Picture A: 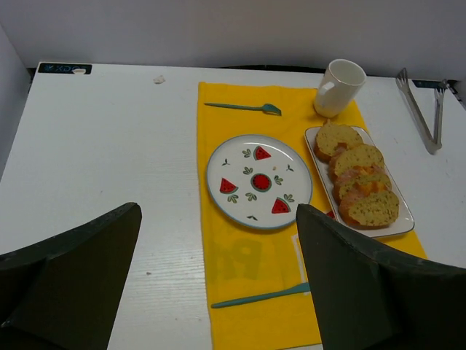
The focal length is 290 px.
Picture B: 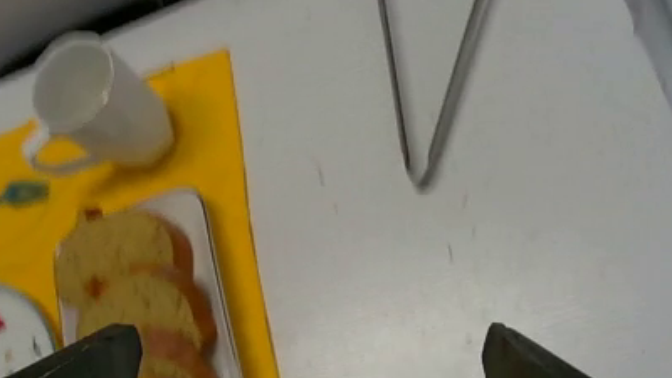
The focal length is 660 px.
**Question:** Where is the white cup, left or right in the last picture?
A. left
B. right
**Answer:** A. left

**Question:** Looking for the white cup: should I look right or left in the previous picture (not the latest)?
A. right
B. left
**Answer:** A. right

